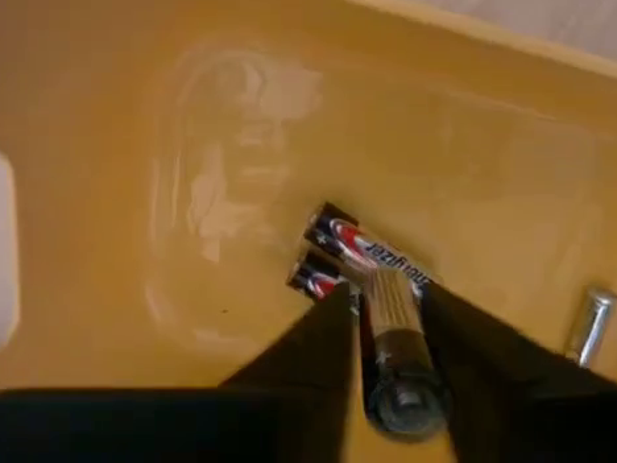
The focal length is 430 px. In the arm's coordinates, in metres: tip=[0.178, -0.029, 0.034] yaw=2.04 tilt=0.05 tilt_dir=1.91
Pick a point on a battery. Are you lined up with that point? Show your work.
Battery: pixel (386, 334)
Going straight down, the gripper lands at: (387, 305)
Offset right in the image ~ -0.004 m
Offset up in the image ~ 0.009 m (measured in the arm's xy plane; from this camera angle, the point appears below the landing spot)
Image right, in the arm's axes = (cos(yaw), sin(yaw)) = (cos(2.04), sin(2.04)) = (-0.452, 0.892)
Image up, in the arm's axes = (-sin(yaw), cos(yaw)) = (-0.892, -0.452)
Move = offset right * image right + offset up * image up = -0.004 * (-0.452, 0.892) + 0.009 * (-0.892, -0.452) = (-0.006, -0.008) m
Target = tip + move = (0.178, -0.029) + (-0.006, -0.008) = (0.172, -0.037) m
Distance to move = sqrt((-0.006)**2 + (-0.008)**2) = 0.010 m
Lined up (within 0.02 m)? 0.010 < 0.02, so yes
